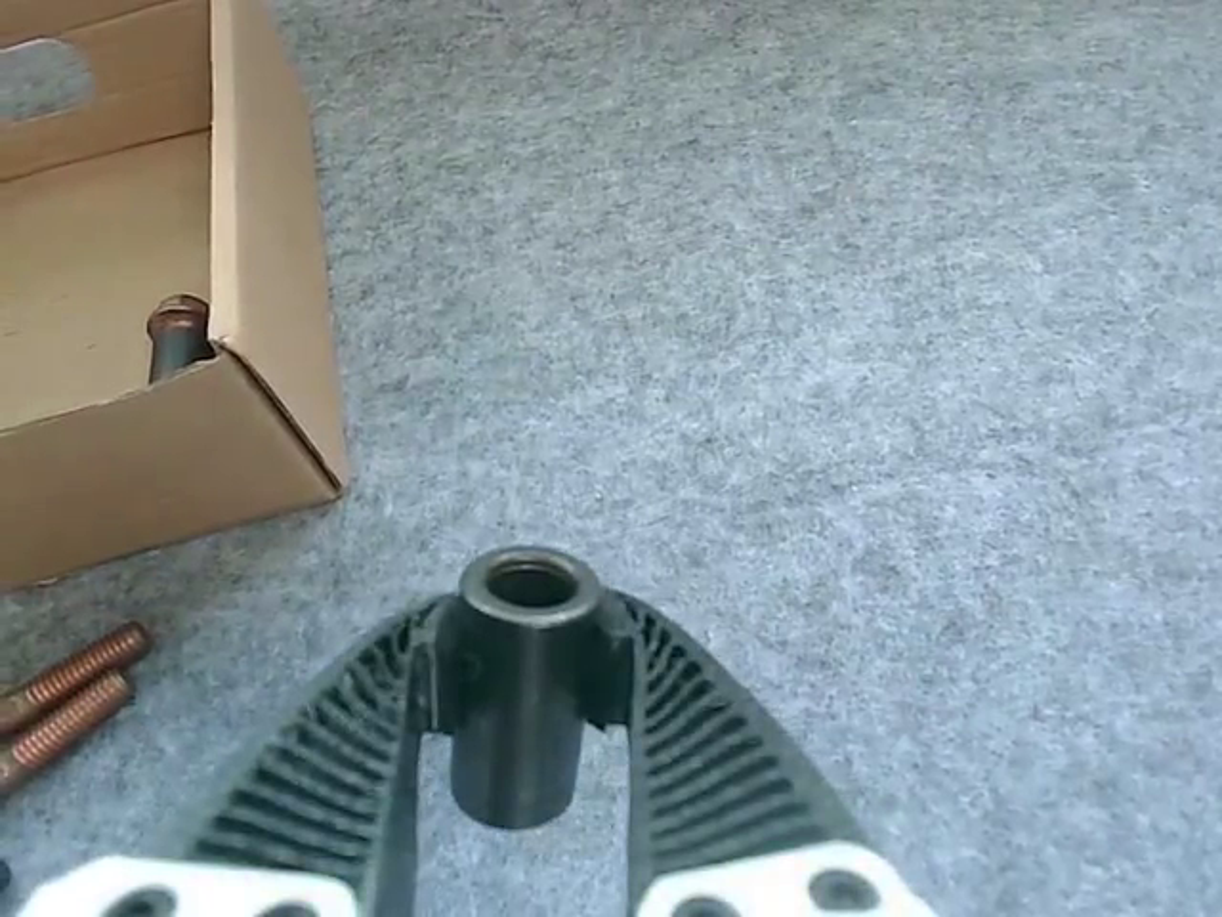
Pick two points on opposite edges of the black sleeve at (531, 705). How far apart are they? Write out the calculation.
True size: about 4.1 cm
Opposite edges: (531, 547), (531, 826)
Size in pixels = 826 - 547 = 279 px
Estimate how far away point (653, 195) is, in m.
0.279
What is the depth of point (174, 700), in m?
0.208
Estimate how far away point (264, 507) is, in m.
0.224
